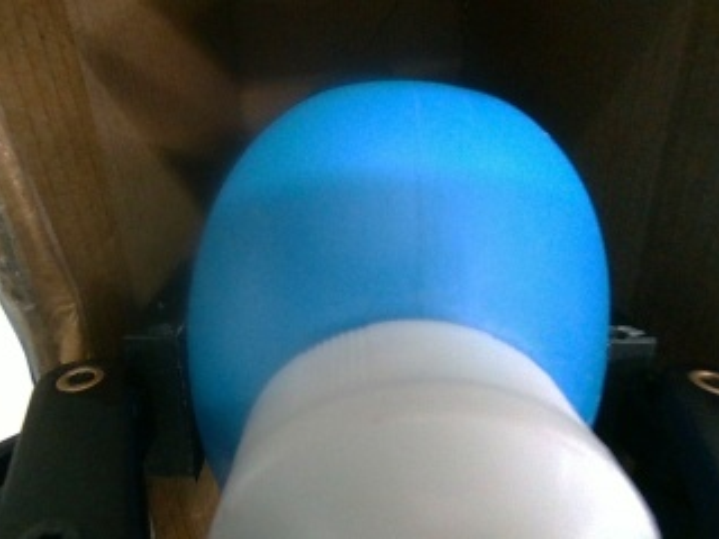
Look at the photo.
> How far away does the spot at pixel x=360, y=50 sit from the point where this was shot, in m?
Maybe 0.199 m.
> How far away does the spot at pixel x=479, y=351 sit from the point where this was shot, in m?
Maybe 0.062 m.
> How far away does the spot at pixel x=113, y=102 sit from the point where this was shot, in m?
Maybe 0.068 m.
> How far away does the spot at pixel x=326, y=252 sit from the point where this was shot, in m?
Maybe 0.068 m.
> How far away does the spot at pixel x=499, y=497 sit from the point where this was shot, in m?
Maybe 0.045 m.
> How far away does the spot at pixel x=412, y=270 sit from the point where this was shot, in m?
Maybe 0.067 m.
